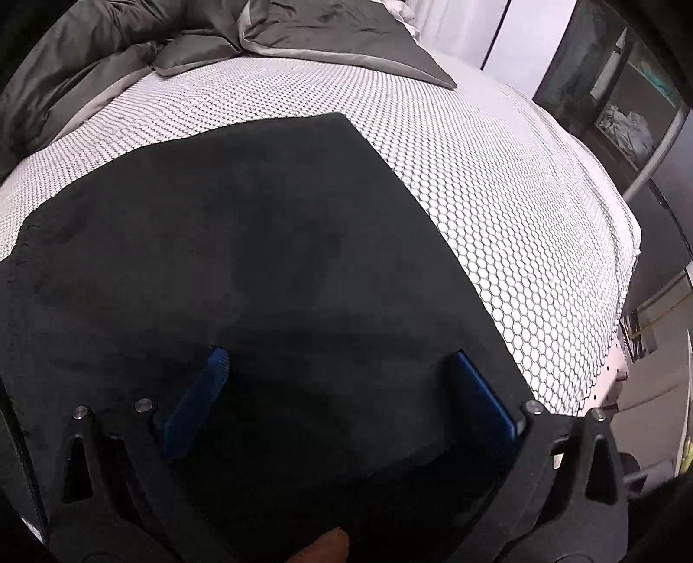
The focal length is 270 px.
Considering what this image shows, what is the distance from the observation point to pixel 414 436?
0.110 meters

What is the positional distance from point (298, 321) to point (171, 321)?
73 millimetres

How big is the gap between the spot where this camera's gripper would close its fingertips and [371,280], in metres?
0.044

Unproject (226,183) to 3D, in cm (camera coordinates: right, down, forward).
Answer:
(-8.5, -6.9, 18.0)

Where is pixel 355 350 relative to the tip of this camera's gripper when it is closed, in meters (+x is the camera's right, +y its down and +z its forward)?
(0.008, 0.003, 0.001)

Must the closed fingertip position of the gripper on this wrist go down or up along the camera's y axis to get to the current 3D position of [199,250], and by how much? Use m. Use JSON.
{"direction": "up", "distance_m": 0.050}

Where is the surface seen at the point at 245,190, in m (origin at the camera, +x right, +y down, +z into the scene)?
(-0.068, -0.061, 0.178)

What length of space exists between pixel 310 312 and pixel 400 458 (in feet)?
0.291

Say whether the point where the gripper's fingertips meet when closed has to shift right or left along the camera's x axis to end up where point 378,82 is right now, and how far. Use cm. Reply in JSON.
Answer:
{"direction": "right", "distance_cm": 7.0}

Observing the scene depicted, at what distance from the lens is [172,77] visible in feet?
1.211

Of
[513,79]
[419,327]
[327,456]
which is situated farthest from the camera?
[513,79]

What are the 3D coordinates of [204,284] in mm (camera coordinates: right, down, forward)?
(-78, 5, 140)

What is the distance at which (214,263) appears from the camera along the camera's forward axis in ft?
0.483

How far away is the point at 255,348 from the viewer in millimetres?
125

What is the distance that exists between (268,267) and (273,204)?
5.1cm

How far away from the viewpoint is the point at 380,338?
0.137 m

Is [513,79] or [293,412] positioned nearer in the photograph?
[293,412]

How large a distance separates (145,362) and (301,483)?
10.0 centimetres

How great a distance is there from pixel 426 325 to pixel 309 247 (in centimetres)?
8.2

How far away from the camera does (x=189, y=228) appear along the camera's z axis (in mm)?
157

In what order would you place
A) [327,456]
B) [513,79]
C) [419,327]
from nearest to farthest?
[327,456]
[419,327]
[513,79]

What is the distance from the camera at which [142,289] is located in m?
0.132

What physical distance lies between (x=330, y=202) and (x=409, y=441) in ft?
0.510

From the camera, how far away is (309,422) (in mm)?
110

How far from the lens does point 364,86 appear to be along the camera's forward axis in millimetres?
359

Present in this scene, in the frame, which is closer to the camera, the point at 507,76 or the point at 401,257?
the point at 401,257

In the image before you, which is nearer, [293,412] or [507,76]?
[293,412]
